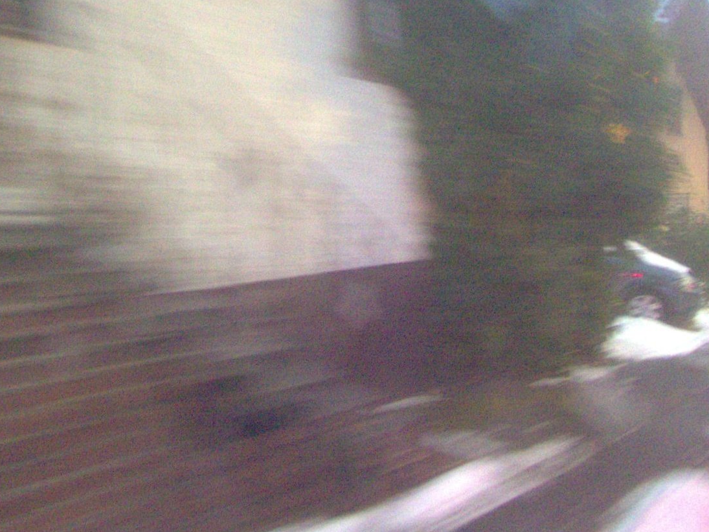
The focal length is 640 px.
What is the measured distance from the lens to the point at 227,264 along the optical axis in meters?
4.09

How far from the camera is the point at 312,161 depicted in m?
4.62

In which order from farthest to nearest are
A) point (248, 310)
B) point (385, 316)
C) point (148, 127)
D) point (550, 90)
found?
point (550, 90)
point (385, 316)
point (248, 310)
point (148, 127)

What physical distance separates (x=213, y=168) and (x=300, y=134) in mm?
764

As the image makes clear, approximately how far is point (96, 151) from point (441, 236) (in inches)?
117

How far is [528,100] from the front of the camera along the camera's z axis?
5473 millimetres

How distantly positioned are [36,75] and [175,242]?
3.98ft

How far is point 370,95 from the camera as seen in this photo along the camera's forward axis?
5.02m

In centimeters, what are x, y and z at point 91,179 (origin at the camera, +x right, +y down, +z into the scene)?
(-148, -47, 347)

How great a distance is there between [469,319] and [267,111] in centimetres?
244

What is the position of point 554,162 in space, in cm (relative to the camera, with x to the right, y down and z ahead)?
(171, -86, 579)

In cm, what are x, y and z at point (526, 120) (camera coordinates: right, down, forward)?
(143, -118, 558)

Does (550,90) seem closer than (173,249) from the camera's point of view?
No

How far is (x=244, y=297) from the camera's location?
4134 mm

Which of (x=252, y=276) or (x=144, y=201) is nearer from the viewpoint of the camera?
(x=144, y=201)

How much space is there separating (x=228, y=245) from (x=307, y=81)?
1.32 meters

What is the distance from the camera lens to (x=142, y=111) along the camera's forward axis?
3.66 meters

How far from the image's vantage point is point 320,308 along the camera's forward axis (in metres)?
4.66

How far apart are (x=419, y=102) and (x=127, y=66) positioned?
2.59m

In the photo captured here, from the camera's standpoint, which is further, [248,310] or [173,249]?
[248,310]

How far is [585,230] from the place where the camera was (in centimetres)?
618

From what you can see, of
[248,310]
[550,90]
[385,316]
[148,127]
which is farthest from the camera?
[550,90]

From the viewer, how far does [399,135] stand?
17.3 ft
